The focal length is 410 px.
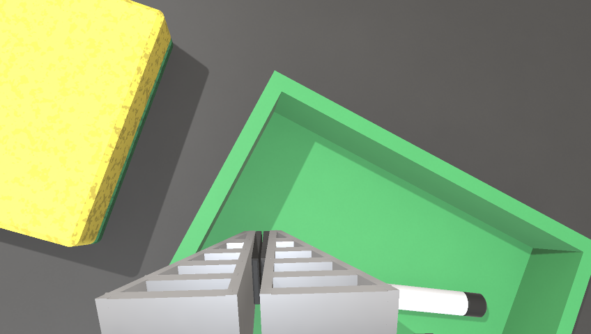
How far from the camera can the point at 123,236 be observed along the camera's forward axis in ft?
0.53

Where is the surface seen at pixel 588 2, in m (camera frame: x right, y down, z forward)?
(0.149, -0.084, 0.209)

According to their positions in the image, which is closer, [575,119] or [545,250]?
[545,250]

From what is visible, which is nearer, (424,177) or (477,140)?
(424,177)

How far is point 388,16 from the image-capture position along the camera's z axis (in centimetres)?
19.1

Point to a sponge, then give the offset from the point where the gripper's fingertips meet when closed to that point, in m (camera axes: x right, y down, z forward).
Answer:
[73,110], offset (-0.062, -0.051, -0.020)

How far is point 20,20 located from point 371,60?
0.446 ft

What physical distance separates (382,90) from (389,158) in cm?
4.0

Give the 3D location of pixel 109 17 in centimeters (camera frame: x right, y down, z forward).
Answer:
(-6.5, -5.2, 14.5)

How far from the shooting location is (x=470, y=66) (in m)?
0.19

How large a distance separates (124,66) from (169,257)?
0.07 metres

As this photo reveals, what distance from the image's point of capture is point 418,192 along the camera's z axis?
17.8 cm

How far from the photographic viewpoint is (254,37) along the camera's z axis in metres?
0.18

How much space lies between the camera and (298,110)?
158mm

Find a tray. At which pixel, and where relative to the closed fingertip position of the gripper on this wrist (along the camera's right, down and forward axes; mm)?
(392, 216), offset (53, -11, 17)

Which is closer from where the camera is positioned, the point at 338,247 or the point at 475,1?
the point at 338,247

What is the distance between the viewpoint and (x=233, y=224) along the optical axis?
0.17 m

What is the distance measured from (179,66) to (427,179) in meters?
0.11

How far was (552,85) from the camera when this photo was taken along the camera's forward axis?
0.654ft
